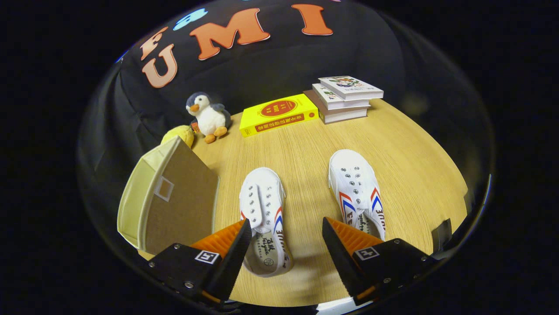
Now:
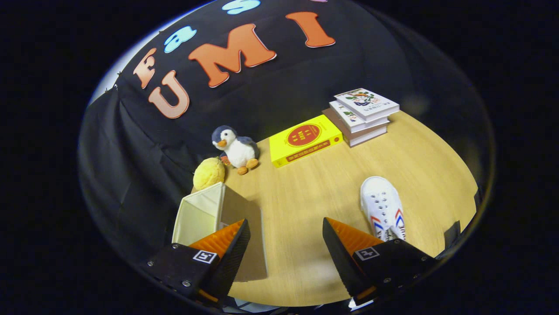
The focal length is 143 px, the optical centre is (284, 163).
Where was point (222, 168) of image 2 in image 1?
[190, 135]
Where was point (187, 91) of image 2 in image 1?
[177, 62]
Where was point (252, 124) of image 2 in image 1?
[230, 97]
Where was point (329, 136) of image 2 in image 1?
[304, 110]
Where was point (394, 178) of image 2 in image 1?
[370, 157]
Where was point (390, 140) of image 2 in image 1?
[369, 123]
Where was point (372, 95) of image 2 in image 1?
[357, 81]
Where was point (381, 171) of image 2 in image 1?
[355, 149]
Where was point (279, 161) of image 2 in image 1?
[247, 129]
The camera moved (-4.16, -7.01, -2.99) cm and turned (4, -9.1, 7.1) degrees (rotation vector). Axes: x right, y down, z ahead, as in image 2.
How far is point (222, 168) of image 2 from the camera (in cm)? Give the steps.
In image 1: (190, 135)
Lens distortion: too large to triangulate
Depth ≈ 57.6 cm
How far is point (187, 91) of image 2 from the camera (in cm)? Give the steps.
In image 1: (177, 62)
Lens distortion: too large to triangulate
Depth ≈ 54.8 cm
